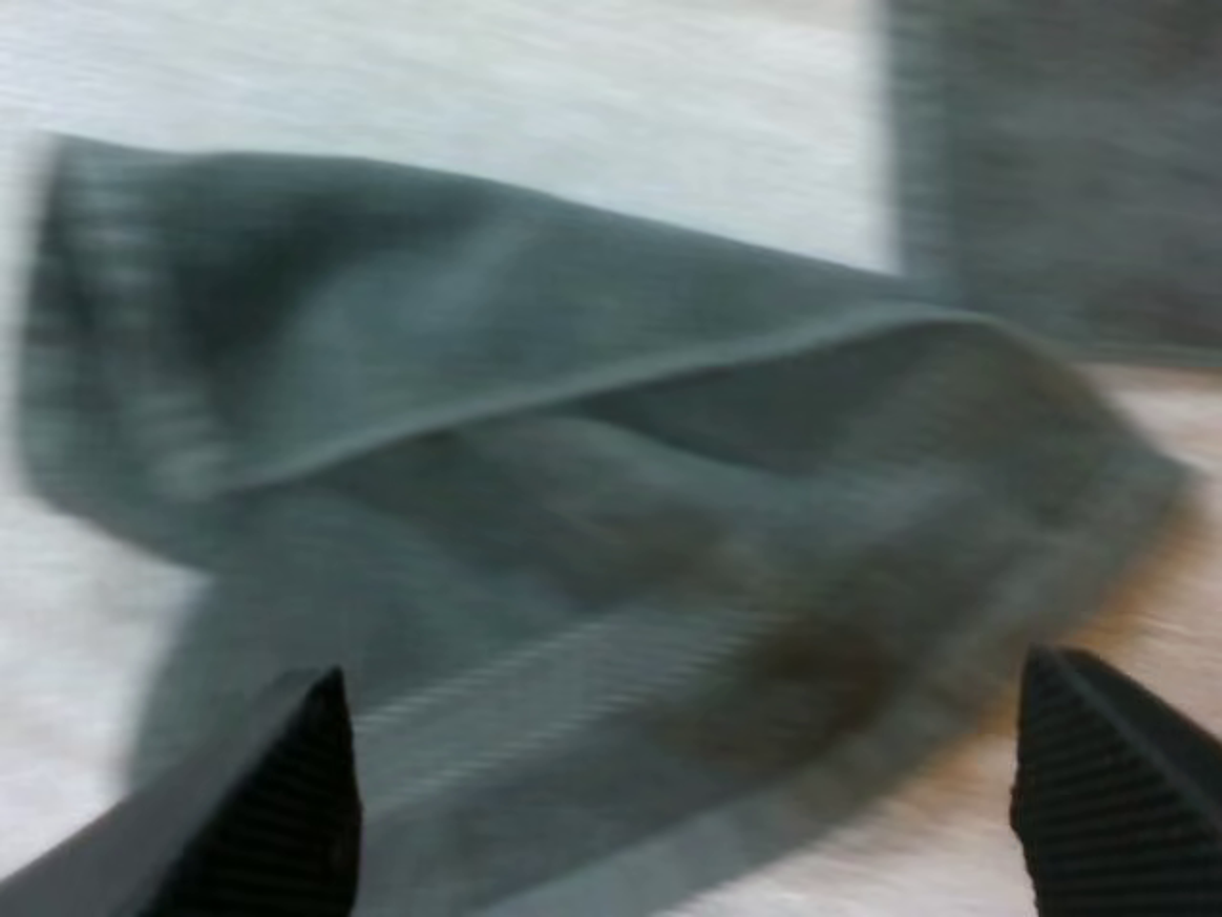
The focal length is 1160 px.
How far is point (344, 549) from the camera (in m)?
0.32
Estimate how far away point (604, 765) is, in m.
0.30
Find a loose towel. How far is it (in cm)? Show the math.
Location: (573, 514)
Edges: (45, 499), (1071, 624)
Apparent span = √((1071 − 45)² + (624 − 499)²) = 1034 px
Real span ≈ 28.5 cm
Distance = focal length × real span / apparent span = 1160 × 28.5 / 1034 = 32.0 cm
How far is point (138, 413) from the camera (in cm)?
34.0
